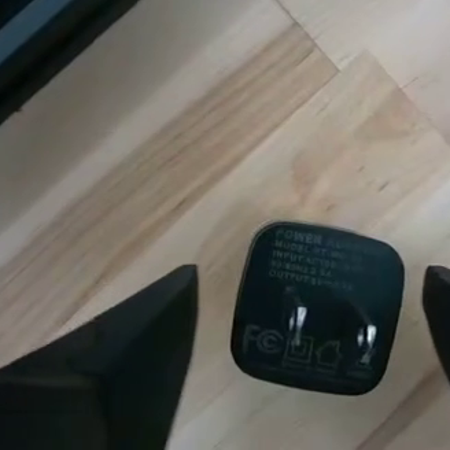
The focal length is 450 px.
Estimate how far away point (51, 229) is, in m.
0.121
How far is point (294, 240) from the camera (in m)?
0.086
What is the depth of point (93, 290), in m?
0.122
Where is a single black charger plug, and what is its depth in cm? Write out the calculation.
Location: (318, 305)
Opposite edges: (301, 389), (333, 228)
Apparent size = sqrt((333 - 301)**2 + (389 - 228)**2) = 164 px
Real size ~ 3.2 cm
Depth = focal length * real size / apparent size = 450 * 3.2 / 164 = 8.8 cm
